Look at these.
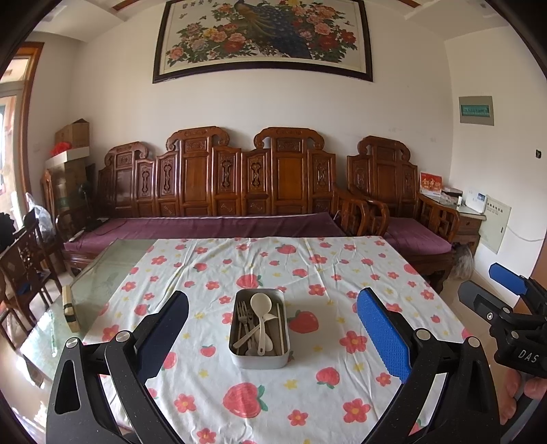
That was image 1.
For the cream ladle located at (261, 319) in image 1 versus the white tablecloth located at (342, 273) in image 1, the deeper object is the white tablecloth.
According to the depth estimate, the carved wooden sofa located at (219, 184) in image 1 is 1.5 m from the camera.
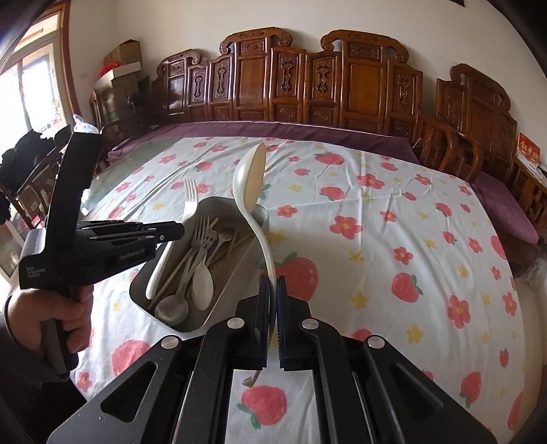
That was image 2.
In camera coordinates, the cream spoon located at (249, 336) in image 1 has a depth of 0.4 m.
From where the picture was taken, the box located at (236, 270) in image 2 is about 0.2 m away.
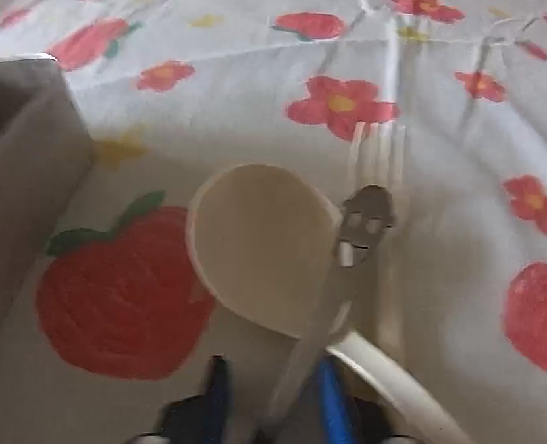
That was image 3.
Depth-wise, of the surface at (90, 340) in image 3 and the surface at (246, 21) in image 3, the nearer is the surface at (90, 340) in image 3.
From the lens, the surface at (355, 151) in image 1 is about 1.5 m away.
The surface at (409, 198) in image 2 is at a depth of 0.4 m.
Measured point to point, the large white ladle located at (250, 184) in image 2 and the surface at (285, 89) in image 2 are 1.3 m apart.
